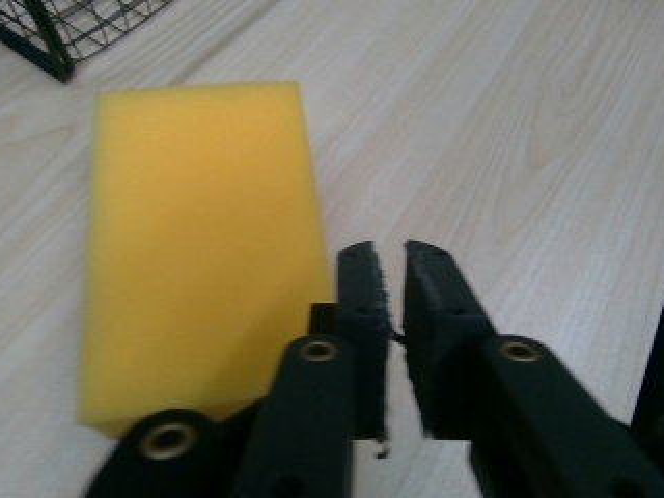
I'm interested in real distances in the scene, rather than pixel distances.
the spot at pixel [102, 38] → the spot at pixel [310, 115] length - 4 inches
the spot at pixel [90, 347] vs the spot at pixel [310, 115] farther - the spot at pixel [310, 115]
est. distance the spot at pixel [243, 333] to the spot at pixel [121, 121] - 3 inches
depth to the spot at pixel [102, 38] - 8 inches
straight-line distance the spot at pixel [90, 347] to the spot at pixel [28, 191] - 3 inches
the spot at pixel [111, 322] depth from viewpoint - 5 inches
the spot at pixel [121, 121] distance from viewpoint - 6 inches
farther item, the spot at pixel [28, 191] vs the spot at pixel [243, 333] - the spot at pixel [28, 191]
